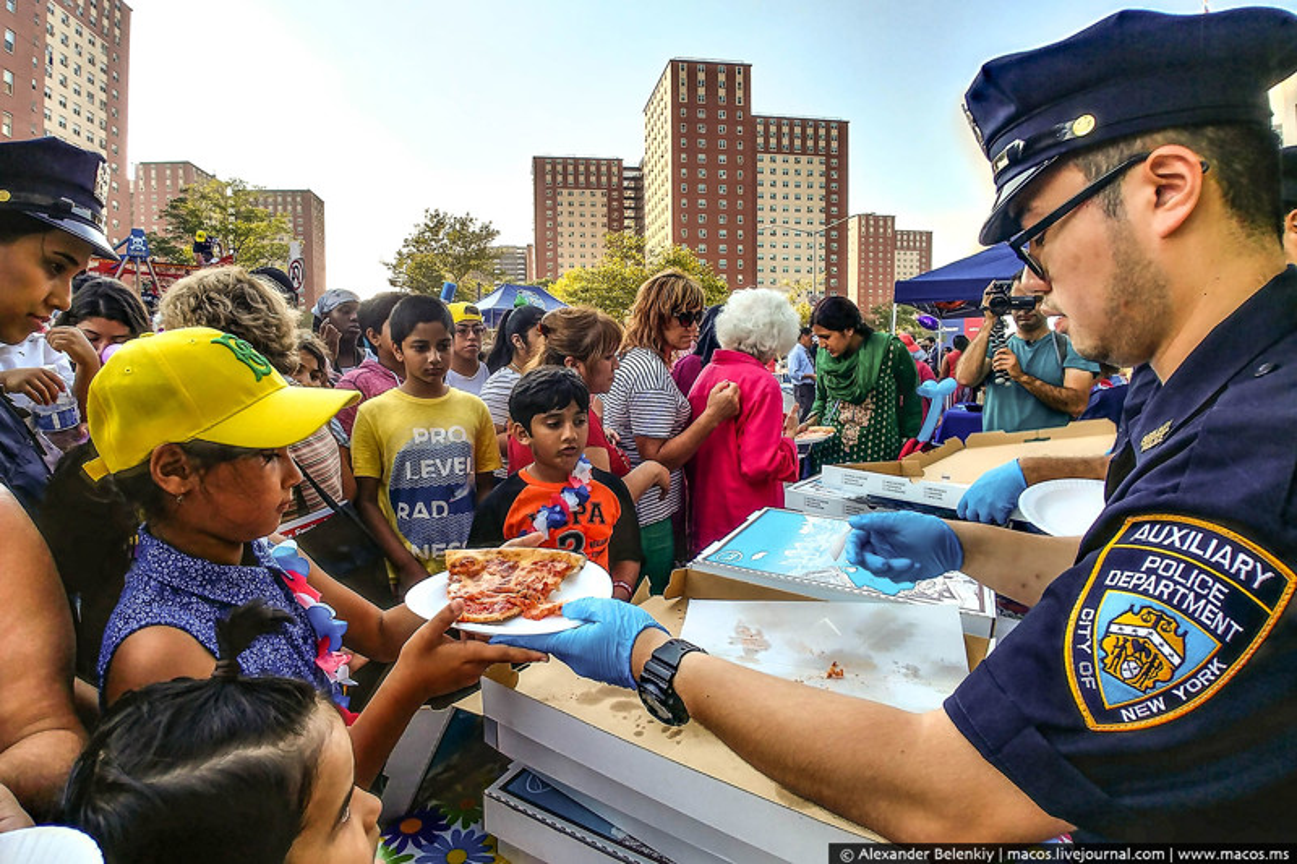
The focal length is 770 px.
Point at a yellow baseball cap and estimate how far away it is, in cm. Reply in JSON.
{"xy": [196, 399], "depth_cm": 69.3}
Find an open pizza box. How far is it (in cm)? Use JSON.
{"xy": [676, 761], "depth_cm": 58.9}
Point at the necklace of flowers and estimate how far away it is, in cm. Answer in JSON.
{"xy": [318, 624], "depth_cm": 75.8}
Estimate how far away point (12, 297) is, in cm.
81.4
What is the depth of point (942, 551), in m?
0.886
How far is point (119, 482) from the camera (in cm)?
68.0
